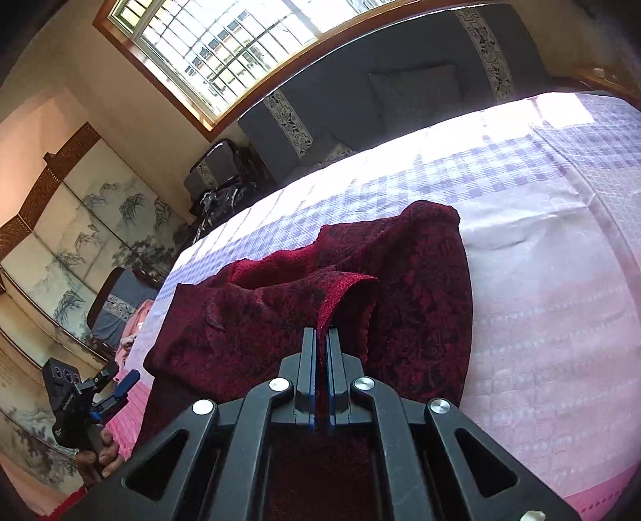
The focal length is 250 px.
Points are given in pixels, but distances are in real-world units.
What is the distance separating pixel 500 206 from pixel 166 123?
1939 mm

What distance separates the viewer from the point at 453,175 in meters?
0.221

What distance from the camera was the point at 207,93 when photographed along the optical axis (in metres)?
1.279

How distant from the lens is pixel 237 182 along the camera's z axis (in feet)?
3.556

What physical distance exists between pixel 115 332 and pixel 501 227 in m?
1.789

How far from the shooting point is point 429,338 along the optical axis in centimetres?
11.6

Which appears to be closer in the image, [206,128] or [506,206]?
[506,206]

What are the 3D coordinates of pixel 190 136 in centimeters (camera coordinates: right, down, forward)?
(-91.3, -95.6, 137.8)

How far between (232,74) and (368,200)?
1.664 m

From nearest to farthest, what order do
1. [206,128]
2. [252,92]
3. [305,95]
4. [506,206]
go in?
1. [506,206]
2. [305,95]
3. [252,92]
4. [206,128]

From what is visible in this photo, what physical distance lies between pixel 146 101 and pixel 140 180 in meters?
0.682

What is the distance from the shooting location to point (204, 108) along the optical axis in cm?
131.0

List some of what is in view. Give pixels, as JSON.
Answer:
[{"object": "checked bedspread", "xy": [541, 225]}, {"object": "dark red patterned garment", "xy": [421, 289]}]

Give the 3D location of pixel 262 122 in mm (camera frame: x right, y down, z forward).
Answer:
(-299, -788, 1099)

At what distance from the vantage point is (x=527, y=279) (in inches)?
4.82

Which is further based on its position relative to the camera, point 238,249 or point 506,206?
point 238,249

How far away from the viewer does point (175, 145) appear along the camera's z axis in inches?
55.41

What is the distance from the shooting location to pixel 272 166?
1271 millimetres
